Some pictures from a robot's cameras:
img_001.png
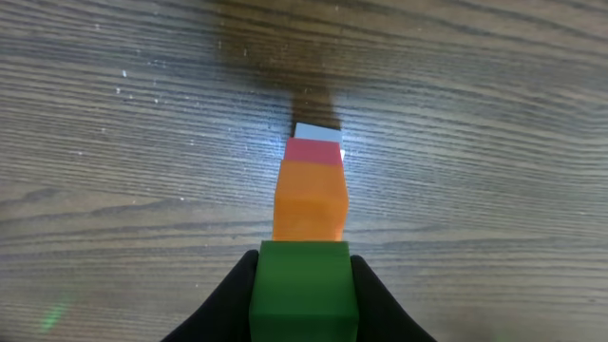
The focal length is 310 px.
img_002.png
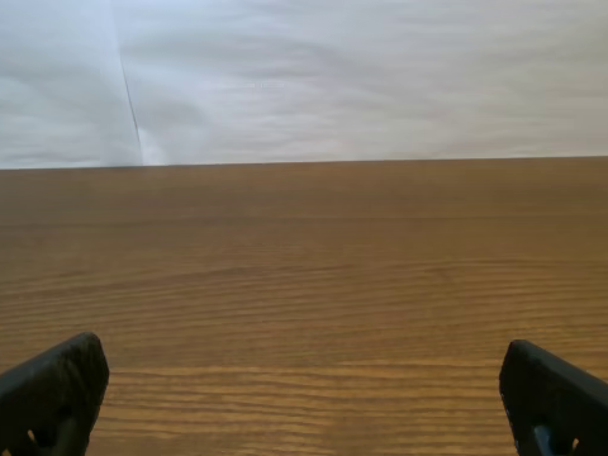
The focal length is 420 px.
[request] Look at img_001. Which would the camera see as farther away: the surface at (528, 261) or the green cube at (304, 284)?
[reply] The surface at (528, 261).
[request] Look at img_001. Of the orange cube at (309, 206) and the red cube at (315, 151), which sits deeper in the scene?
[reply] The red cube.
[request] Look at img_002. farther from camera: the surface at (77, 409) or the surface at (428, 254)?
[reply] The surface at (428, 254).
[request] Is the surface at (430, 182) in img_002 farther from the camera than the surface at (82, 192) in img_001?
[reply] Yes.
